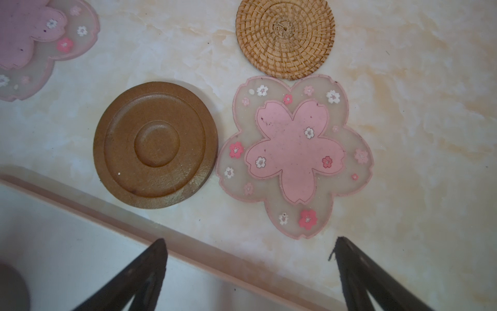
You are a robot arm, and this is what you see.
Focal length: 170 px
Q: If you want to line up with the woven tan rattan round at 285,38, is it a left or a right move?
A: Right.
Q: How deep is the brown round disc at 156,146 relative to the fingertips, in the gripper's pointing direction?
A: 8.5 cm.
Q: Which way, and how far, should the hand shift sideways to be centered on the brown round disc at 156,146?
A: 8.9 cm to the left.
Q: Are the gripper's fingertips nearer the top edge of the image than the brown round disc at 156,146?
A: No.
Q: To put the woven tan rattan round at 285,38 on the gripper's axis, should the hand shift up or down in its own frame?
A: Up.
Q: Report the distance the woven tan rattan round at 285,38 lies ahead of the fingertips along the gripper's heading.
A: 15.6 cm.
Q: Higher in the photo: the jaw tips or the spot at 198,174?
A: The spot at 198,174.
